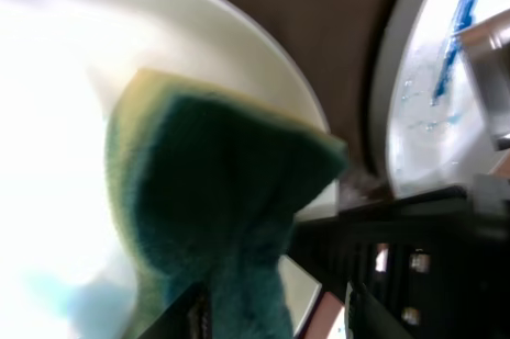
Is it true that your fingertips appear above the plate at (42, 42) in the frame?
no
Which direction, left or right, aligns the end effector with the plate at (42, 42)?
left
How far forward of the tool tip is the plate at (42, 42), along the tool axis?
0.9 inches
